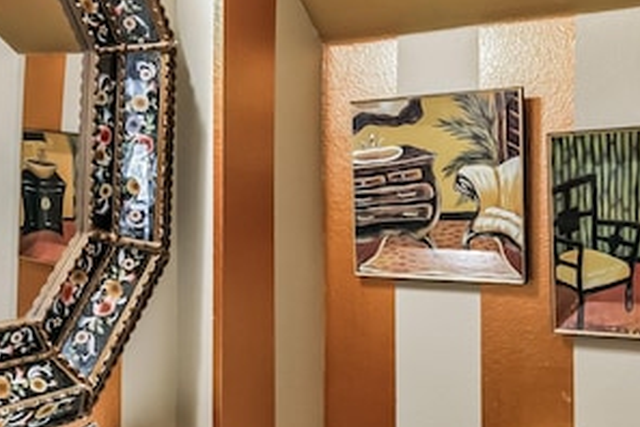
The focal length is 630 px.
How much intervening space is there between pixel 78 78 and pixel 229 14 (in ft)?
1.06

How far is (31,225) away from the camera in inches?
42.4

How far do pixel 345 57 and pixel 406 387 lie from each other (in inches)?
33.1

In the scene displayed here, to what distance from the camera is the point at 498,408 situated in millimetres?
1429

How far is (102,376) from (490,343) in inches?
32.6

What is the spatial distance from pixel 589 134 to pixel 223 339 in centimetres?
88

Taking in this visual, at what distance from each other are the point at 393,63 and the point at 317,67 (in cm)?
20

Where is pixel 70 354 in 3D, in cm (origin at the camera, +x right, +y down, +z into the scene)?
(-41, 23, 111)

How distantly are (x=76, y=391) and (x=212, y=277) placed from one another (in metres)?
0.31

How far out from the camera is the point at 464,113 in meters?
1.43

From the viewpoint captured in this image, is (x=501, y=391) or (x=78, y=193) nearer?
(x=78, y=193)

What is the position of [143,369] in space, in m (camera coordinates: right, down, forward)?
(-0.33, 0.30, 1.26)

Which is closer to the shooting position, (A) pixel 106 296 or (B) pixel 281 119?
(A) pixel 106 296

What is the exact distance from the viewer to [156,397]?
1289 millimetres

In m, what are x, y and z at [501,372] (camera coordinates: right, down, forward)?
(0.42, 0.36, 1.42)

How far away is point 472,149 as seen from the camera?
4.67 ft

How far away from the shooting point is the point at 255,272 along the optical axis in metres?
1.36

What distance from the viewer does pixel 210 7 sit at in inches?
50.4

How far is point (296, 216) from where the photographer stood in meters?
1.52

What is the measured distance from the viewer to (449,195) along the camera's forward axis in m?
1.46

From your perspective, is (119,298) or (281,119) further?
(281,119)
